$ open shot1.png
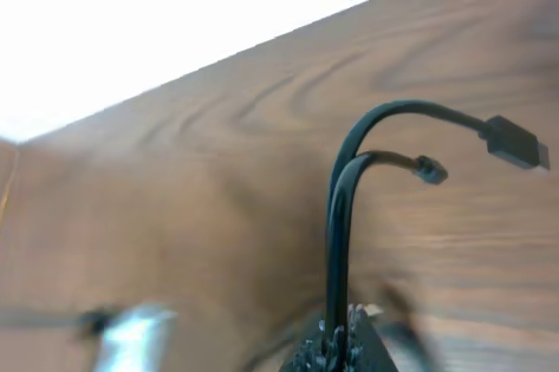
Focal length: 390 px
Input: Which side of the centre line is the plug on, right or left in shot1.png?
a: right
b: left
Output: a
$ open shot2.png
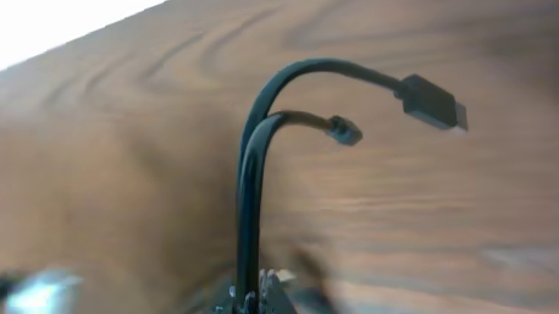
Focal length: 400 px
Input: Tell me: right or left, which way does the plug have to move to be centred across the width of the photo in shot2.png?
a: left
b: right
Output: a
